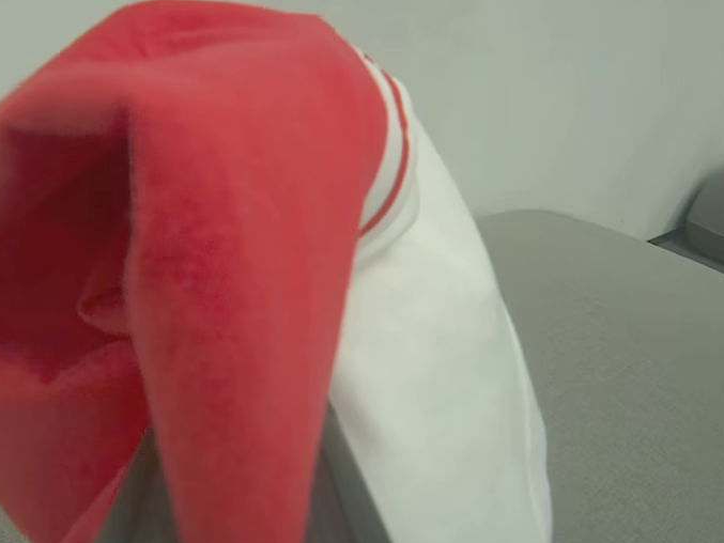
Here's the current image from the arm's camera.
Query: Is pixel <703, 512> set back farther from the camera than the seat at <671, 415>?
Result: No
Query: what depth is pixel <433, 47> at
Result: Close to 57.3 centimeters.
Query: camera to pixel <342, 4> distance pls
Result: Roughly 49.1 centimeters from the viewpoint.
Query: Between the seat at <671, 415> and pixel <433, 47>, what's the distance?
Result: Close to 40.6 centimeters.
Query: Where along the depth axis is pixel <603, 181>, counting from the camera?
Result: I'd estimate 92.0 centimeters.
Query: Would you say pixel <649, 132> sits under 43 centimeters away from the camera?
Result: No
